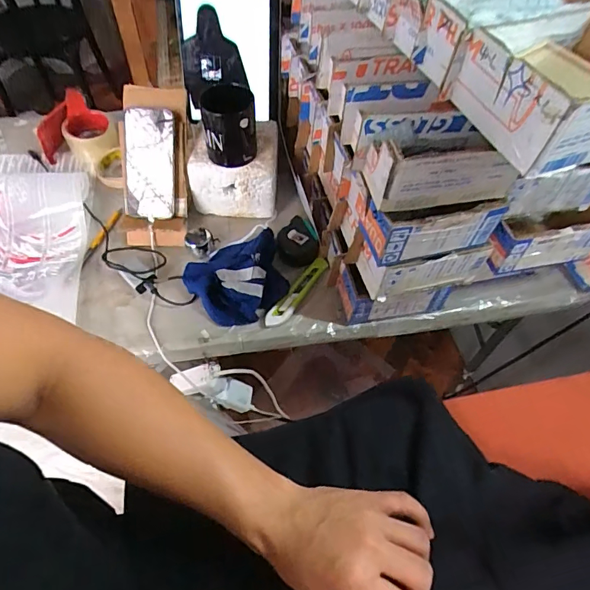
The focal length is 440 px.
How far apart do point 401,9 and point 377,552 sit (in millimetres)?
534

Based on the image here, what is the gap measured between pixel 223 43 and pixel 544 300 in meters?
0.685

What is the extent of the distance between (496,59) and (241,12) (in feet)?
1.723

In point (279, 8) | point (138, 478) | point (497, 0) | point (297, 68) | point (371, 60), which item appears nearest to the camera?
point (138, 478)

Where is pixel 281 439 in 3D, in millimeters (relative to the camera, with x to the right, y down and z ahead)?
(-14, 147, 443)

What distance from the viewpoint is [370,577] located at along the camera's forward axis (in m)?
0.302

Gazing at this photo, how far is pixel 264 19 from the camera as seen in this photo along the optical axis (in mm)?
776

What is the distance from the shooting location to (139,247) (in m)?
0.752

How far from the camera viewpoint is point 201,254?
2.442 ft

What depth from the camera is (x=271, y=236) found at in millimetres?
721

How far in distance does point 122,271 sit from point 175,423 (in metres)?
0.438

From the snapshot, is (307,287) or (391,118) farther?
(307,287)

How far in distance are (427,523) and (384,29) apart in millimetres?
520

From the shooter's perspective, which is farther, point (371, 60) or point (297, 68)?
point (297, 68)

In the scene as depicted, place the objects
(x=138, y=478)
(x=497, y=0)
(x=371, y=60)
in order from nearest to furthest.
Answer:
(x=138, y=478), (x=497, y=0), (x=371, y=60)

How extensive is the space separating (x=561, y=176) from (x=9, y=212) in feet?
2.792

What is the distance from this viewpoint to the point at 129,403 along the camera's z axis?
317mm

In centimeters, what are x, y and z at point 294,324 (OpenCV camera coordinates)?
(-0.1, 4.6, 67.8)

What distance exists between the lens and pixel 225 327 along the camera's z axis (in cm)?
66.6

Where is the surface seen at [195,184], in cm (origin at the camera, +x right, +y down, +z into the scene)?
(-16.8, -18.6, 73.1)

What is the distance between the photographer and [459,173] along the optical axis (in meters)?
0.444

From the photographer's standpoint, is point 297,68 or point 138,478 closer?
point 138,478

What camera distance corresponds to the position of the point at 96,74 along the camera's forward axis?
246.0cm
